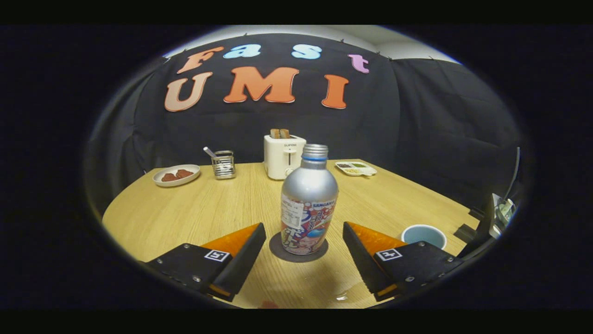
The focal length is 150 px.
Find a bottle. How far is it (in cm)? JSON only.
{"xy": [309, 204], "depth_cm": 15.0}
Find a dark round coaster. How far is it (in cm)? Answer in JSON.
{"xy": [298, 258], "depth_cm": 19.0}
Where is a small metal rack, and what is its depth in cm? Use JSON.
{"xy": [223, 164], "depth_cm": 45.3}
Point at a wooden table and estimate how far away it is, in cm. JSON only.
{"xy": [185, 208], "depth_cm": 27.6}
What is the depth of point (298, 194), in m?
0.150
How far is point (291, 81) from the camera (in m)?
0.607
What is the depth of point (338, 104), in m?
0.698
